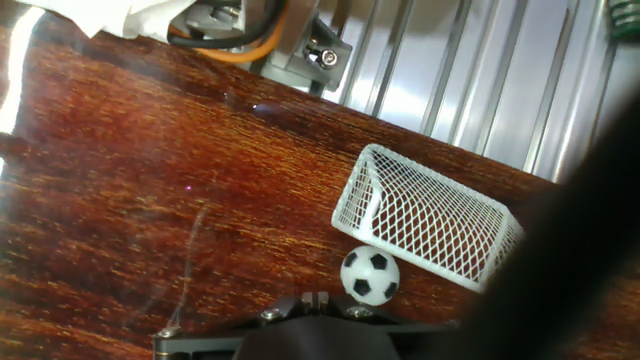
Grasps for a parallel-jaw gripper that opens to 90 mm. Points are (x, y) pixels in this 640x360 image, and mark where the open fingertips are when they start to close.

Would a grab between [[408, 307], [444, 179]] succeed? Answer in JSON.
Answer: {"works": true}

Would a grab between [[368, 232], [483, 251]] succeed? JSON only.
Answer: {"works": false, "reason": "finger_hits_object"}

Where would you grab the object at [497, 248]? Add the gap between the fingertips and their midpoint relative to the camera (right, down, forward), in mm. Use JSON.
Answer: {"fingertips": [[402, 303], [431, 167]], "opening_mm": 79, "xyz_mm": [54, 34, 260]}

